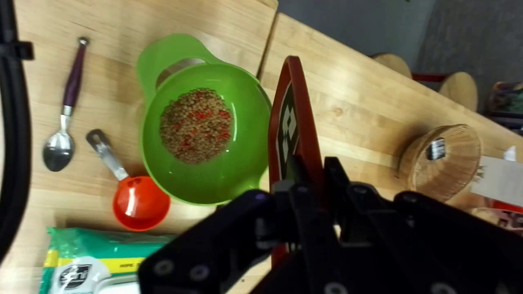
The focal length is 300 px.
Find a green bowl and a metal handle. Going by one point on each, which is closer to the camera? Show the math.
Green bowl: at (206, 184), depth ~ 44.5 cm
Metal handle: at (95, 137), depth ~ 39.2 cm
Comparison: 39.2 < 44.5
Answer: metal handle
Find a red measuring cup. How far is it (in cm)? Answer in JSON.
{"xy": [140, 200], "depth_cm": 42.7}
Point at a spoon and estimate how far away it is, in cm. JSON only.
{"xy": [59, 147], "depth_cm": 36.9}
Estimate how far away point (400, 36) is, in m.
1.917
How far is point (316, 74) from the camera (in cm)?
54.2
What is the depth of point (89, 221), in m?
0.411
